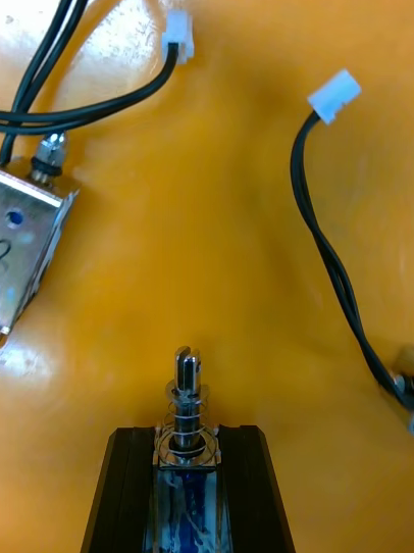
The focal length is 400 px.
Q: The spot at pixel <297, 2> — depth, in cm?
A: The spot at pixel <297, 2> sits about 7 cm away.
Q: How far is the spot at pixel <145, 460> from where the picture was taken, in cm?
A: Roughly 9 cm from the viewpoint.
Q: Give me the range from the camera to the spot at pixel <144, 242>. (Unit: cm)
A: Roughly 9 cm from the viewpoint.
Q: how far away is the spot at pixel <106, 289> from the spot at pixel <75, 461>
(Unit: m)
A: About 0.05 m apart.
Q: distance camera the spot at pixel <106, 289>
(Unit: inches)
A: It's about 4 in away.
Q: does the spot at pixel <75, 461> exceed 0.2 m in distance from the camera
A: No.
